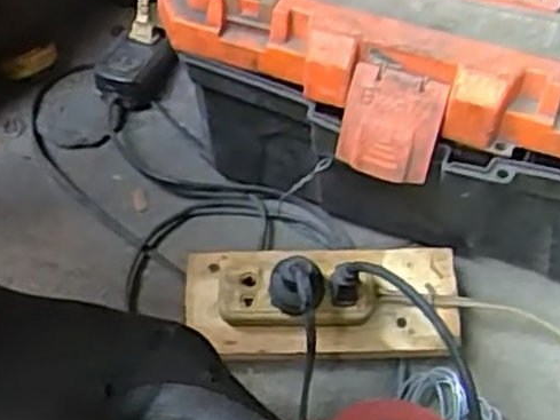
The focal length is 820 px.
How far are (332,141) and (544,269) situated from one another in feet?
0.695

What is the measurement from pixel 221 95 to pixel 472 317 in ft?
0.829

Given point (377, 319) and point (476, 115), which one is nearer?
point (476, 115)

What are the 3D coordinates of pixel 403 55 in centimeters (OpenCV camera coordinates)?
(7.8, -9.8, 51.8)

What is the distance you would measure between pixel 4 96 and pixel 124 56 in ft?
0.419

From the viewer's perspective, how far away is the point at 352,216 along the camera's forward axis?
67.7 centimetres

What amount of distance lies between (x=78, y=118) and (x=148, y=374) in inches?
22.01

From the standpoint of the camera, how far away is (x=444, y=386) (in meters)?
0.591

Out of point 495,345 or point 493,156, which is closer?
point 493,156

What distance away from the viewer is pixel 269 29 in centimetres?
55.4

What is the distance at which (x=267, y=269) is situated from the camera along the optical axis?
60.1 cm

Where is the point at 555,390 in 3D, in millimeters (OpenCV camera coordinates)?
(199, 130, 592)

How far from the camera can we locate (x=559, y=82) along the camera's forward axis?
497 mm

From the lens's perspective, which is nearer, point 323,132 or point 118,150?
point 323,132

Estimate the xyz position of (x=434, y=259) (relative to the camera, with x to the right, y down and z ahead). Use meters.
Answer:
(0.117, 0.037, 0.621)

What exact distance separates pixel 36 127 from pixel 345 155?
346 mm

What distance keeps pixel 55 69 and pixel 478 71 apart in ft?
1.506

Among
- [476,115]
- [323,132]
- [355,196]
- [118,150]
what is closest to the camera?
[476,115]

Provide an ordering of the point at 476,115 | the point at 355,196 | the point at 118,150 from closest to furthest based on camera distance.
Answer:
the point at 476,115 < the point at 355,196 < the point at 118,150

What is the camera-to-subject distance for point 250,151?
672 mm

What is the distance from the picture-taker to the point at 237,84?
58.6cm

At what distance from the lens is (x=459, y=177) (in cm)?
53.4

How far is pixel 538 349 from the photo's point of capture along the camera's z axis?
2.001 ft
